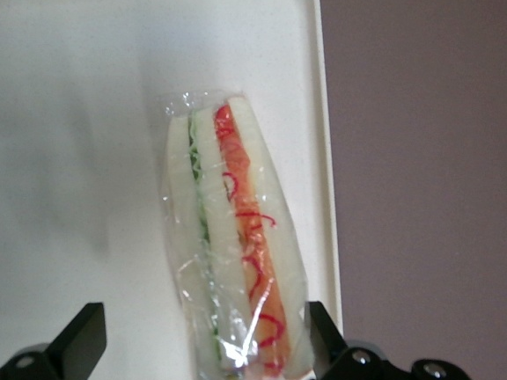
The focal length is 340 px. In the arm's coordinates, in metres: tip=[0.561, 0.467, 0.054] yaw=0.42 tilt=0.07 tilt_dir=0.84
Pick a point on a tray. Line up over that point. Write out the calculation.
Tray: pixel (76, 152)
Going straight down, the gripper lands at: (207, 305)
Gap right in the picture ≈ -0.075 m
Gap up in the picture ≈ 0.072 m
Picture right, in the arm's axes = (cos(yaw), sin(yaw)) = (cos(0.42), sin(0.42)) = (0.913, 0.408)
Picture up, in the arm's axes = (-sin(yaw), cos(yaw)) = (-0.408, 0.913)
Move = gap right · picture right + gap up · picture up = -0.075 · (0.913, 0.408) + 0.072 · (-0.408, 0.913) = (-0.098, 0.035) m
Goal = tip + move = (0.561, 0.467) + (-0.098, 0.035) = (0.463, 0.502) m
Length of the move = √((-0.098)² + 0.035²) = 0.104 m
Lined up already (within 0.02 m)? 0.104 ≥ 0.02, so no
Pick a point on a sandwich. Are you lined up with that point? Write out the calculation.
Sandwich: pixel (234, 250)
Going straight down, the gripper lands at: (207, 305)
Gap right in the picture ≈ 0.012 m
Gap up in the picture ≈ 0.030 m
Picture right, in the arm's axes = (cos(yaw), sin(yaw)) = (cos(0.42), sin(0.42)) = (0.913, 0.408)
Picture up, in the arm's axes = (-sin(yaw), cos(yaw)) = (-0.408, 0.913)
Move = gap right · picture right + gap up · picture up = 0.012 · (0.913, 0.408) + 0.030 · (-0.408, 0.913) = (-0.001, 0.032) m
Goal = tip + move = (0.561, 0.467) + (-0.001, 0.032) = (0.560, 0.499) m
Length of the move = √((-0.001)² + 0.032²) = 0.032 m
Lined up (within 0.02 m)? 0.032 ≥ 0.02, so no
